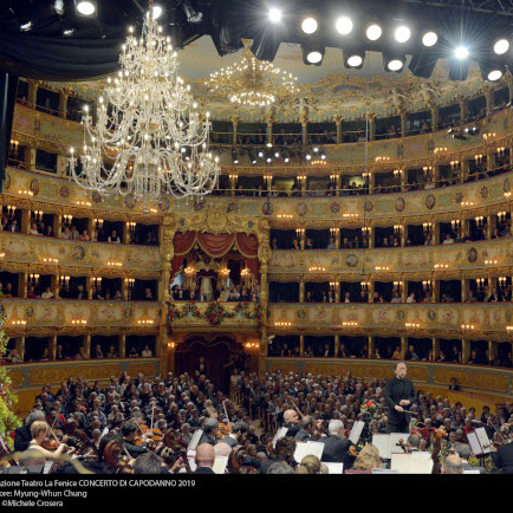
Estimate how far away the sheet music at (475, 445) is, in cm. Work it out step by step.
Opposite edges: (469, 432), (479, 455)
Real size ≈ 39.7 cm
Size in pixels = √((479 − 469)² + (455 − 432)²) = 25 px
Focal length ≈ 600 px
Distance from the camera = focal length × real size / size in pixels = 600 × 39.7 / 25 = 952.8 cm
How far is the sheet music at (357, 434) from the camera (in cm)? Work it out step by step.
Opposite edges: (361, 420), (352, 443)
Real size ≈ 36.3 cm
Size in pixels = √((361 − 352)² + (443 − 420)²) = 25 px
Distance from the camera = focal length × real size / size in pixels = 600 × 36.3 / 25 = 871.2 cm
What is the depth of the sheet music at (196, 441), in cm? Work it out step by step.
Opposite edges: (199, 428), (191, 450)
Real size ≈ 31.5 cm
Size in pixels = √((199 − 191)² + (450 − 428)²) = 23 px
Distance from the camera = focal length × real size / size in pixels = 600 × 31.5 / 23 = 821.7 cm
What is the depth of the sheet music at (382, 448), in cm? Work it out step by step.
Opposite edges: (383, 433), (383, 459)
Real size ≈ 33.8 cm
Size in pixels = 459 − 433 = 26 px
Distance from the camera = focal length × real size / size in pixels = 600 × 33.8 / 26 = 780.0 cm
